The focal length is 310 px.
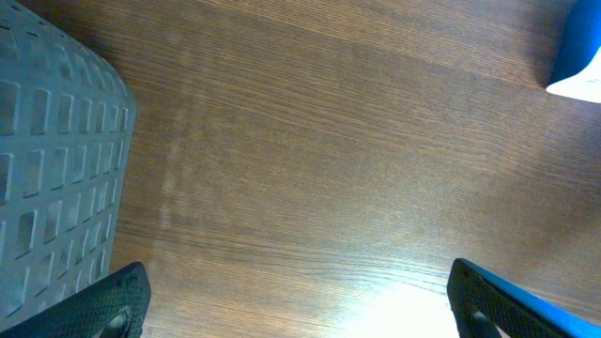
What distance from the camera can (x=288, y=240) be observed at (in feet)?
1.178

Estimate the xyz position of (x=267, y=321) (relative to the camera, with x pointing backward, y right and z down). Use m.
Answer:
(-0.369, -0.042, 0.185)

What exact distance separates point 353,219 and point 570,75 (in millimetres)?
278

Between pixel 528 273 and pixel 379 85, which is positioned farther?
pixel 528 273

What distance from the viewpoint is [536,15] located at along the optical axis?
347 millimetres

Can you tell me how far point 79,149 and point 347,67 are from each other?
0.266 m

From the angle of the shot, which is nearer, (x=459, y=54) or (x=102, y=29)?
(x=102, y=29)

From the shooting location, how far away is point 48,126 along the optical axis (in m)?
0.185

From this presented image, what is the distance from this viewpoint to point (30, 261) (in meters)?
0.191

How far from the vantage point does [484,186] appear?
1.204ft

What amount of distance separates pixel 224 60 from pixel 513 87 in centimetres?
33.4

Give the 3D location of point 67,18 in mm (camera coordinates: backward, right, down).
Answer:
(-315, -245, -158)

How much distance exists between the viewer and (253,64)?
334 mm

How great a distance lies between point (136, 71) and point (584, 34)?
47.6 cm

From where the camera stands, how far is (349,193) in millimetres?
357

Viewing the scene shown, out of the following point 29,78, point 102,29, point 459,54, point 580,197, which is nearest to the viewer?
point 29,78

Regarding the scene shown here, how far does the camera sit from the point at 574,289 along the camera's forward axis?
391mm
